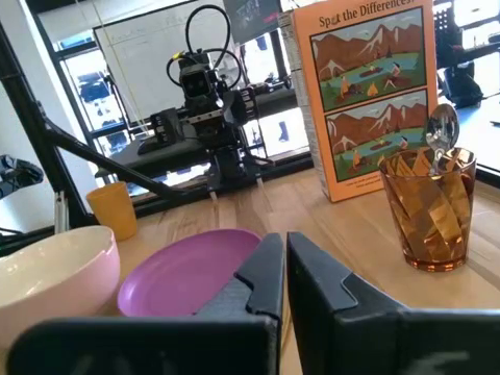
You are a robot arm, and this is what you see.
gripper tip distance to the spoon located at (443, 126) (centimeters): 31.3
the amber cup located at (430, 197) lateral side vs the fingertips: right
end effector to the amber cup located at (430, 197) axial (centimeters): 19.6
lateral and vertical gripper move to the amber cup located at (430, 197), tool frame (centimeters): right: 15.6 / down: 6.3
